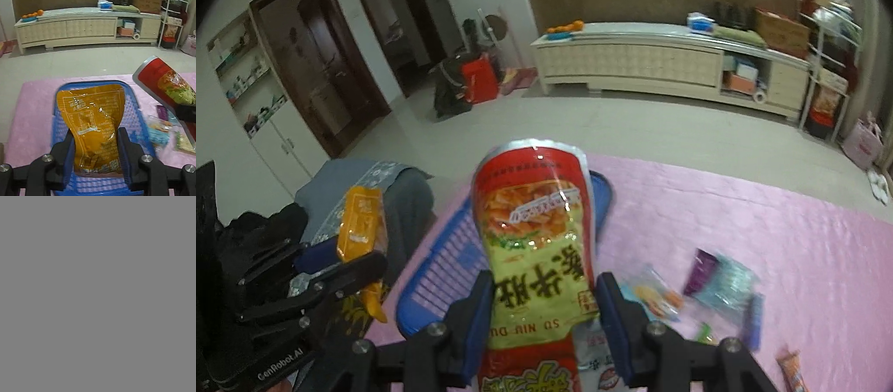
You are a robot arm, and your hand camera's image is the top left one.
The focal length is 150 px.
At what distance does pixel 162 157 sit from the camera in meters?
0.337

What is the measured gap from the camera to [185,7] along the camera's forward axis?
1.283 m

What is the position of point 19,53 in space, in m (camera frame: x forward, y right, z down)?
(1.473, -0.916, -0.503)

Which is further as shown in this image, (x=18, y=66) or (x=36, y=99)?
(x=18, y=66)

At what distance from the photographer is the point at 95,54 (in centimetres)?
146.2

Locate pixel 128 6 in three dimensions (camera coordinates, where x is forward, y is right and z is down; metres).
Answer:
(1.371, 0.340, -1.003)

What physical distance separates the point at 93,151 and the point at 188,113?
0.335 feet

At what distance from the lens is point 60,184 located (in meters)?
0.066

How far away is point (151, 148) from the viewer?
23.1cm

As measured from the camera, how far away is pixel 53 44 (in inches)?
57.79

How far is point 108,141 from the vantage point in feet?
0.361

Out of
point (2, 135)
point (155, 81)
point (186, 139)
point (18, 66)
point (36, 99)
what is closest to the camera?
point (155, 81)

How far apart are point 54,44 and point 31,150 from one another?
137.7 cm

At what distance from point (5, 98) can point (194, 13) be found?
223.3 cm

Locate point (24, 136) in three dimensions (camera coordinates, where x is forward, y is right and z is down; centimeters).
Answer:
(36.4, -20.5, 10.9)

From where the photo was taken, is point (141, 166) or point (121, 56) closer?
point (141, 166)

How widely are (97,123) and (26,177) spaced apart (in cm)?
6.7

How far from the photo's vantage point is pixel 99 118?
117 millimetres

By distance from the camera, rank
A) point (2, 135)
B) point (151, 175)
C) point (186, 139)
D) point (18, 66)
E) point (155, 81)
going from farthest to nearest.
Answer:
point (18, 66) > point (2, 135) > point (186, 139) > point (155, 81) > point (151, 175)

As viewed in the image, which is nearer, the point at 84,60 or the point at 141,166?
the point at 141,166

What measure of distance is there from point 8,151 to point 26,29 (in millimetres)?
1365

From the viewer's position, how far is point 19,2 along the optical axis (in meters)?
1.300

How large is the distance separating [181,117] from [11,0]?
193.9cm
